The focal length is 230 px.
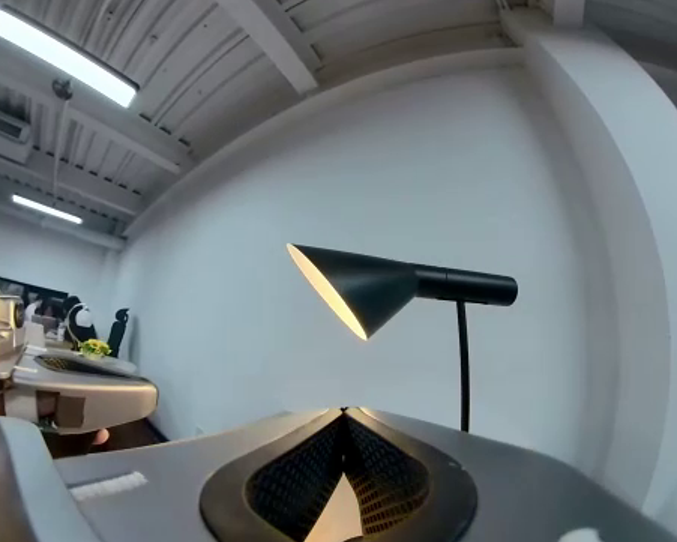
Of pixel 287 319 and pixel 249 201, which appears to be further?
pixel 249 201

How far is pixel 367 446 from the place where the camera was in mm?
74

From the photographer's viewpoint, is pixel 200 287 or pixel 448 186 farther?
pixel 200 287

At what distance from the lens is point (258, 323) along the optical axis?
1168mm

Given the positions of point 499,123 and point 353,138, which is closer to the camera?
point 499,123

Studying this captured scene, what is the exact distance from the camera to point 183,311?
1.635 meters

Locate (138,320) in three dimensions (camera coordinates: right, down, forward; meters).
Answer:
(-2.482, 0.545, 2.246)

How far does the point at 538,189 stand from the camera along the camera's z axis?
0.693 meters

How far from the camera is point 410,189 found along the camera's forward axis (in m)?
0.960

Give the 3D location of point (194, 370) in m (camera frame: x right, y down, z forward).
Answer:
(-1.054, 0.694, 1.390)

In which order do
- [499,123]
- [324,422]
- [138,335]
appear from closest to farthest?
[324,422] < [499,123] < [138,335]

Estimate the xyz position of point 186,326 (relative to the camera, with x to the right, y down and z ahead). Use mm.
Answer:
(-1195, 410, 1559)

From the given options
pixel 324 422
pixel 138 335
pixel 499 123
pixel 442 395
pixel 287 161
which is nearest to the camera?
pixel 324 422

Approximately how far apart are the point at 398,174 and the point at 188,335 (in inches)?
70.33

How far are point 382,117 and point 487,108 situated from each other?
1.835 feet

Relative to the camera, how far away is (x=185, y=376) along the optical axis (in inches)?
56.49

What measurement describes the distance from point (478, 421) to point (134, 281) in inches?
159.56

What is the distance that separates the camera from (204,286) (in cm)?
154.7

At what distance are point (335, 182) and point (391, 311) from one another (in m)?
1.070

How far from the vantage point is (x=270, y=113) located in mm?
1646

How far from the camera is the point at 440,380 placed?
26.73 inches

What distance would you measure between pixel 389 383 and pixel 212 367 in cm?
116.4

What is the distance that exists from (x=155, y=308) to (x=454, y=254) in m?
2.678
